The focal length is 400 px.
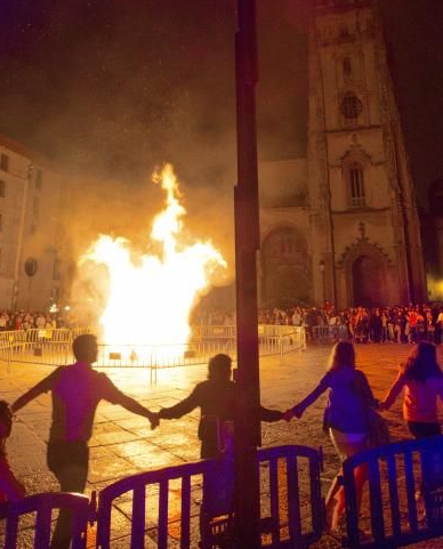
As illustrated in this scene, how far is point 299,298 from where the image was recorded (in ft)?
117

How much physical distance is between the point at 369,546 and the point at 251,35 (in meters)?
4.13

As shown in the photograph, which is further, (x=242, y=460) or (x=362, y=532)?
(x=362, y=532)

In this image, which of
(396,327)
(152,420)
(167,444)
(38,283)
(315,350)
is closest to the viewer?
(152,420)

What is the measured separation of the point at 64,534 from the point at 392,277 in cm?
3205

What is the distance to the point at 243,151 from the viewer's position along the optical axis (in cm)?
278

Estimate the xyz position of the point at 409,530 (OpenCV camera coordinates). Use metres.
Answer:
(1.65, 2.23, 3.70)

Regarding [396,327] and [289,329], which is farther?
[396,327]

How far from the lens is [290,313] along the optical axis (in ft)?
106

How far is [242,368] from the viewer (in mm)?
2634

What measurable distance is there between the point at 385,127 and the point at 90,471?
3561cm

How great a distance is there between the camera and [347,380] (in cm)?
421

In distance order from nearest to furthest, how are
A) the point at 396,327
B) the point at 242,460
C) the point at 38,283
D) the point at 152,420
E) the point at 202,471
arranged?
the point at 242,460 → the point at 202,471 → the point at 152,420 → the point at 396,327 → the point at 38,283

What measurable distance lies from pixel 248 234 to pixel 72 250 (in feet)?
141

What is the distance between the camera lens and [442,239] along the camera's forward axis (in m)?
40.0

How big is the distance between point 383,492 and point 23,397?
419cm

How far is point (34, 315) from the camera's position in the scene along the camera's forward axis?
28.2 meters

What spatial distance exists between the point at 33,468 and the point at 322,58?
3970cm

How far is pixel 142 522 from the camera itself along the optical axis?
2.87 metres

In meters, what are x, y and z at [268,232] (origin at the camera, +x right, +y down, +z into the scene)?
(4.45, -4.08, 36.91)

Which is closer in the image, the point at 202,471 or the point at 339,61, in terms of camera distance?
the point at 202,471

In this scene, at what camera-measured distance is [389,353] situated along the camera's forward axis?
1708cm

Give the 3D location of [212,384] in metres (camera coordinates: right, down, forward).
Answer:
(-0.09, 1.11, 4.17)
